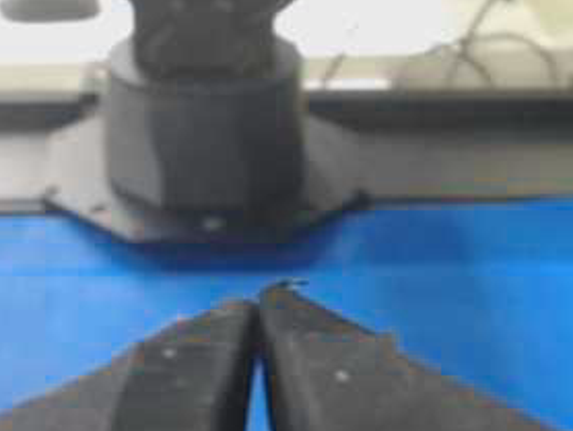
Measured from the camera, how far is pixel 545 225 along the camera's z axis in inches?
25.51

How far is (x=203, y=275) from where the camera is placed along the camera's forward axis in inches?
24.64

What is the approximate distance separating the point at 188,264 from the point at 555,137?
24.2 centimetres

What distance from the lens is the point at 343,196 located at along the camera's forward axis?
2.189 feet

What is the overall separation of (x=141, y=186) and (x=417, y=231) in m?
0.135

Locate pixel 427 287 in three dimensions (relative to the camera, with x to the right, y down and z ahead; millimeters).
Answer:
(62, 32, 593)

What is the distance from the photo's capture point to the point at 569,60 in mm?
1219

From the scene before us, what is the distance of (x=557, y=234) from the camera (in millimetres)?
642

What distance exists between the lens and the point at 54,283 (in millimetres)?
617

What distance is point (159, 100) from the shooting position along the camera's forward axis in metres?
0.621

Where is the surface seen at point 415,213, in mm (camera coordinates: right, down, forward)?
(62, -1, 654)

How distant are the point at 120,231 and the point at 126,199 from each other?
30mm

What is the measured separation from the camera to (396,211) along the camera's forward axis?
2.153ft

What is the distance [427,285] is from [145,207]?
14.8 cm

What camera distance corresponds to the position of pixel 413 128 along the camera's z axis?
0.768 meters

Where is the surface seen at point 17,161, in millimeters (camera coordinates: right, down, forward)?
(-150, -30, 742)

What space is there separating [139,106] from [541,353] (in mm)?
219
